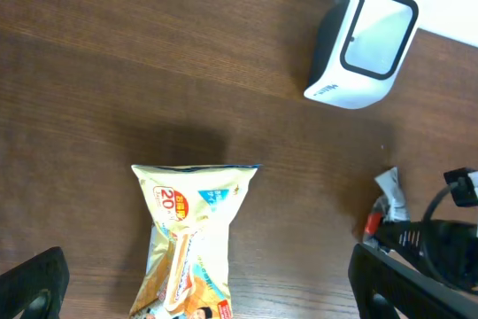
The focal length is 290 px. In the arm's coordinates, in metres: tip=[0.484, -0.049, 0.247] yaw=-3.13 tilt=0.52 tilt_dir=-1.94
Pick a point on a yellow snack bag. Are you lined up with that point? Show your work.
Yellow snack bag: at (195, 194)
Where the gripper would land: (169, 199)
Error right in the image ≈ 0.025 m
Error up in the image ≈ 0.004 m
Image right, in the arm's axes = (cos(yaw), sin(yaw)) = (cos(-3.13), sin(-3.13)) = (-1.000, -0.012)
Image up, in the arm's axes = (-sin(yaw), cos(yaw)) = (0.012, -1.000)
Move = error right × image right + error up × image up = 0.025 × (-1.000, -0.012) + 0.004 × (0.012, -1.000) = (-0.025, -0.004) m
Target = tip + move = (0.484, -0.049) + (-0.025, -0.004) = (0.459, -0.053) m
Length of the move = √((-0.025)² + (-0.004)²) = 0.025 m
Lined up (within 0.02 m)? 0.025 ≥ 0.02, so no
